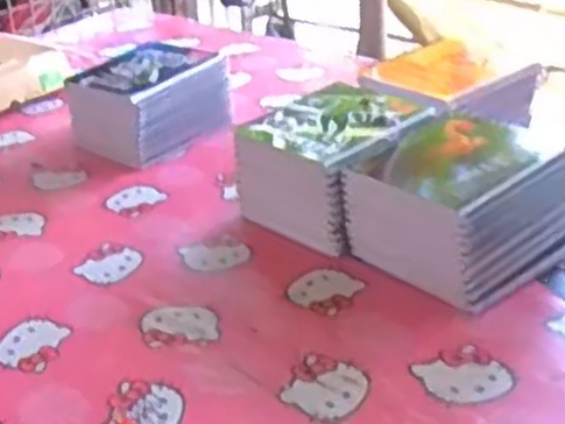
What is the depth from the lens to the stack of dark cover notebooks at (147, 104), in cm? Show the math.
Opposite edges: (74, 137), (229, 64)
Physical span across the view ≈ 25.8 cm
Span in pixels = √((229 − 74)² + (137 − 64)²) = 171 px
Focal length ≈ 890 px
Depth = focal length × physical span ÷ span in pixels = 890 × 25.8 ÷ 171 = 134.3 cm
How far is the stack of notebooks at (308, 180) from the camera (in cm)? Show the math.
Opposite edges: (359, 85), (268, 230)
Physical span across the view ≈ 20.9 cm
Span in pixels = √((359 − 268)² + (230 − 85)²) = 171 px
Depth = focal length × physical span ÷ span in pixels = 890 × 20.9 ÷ 171 = 108.8 cm
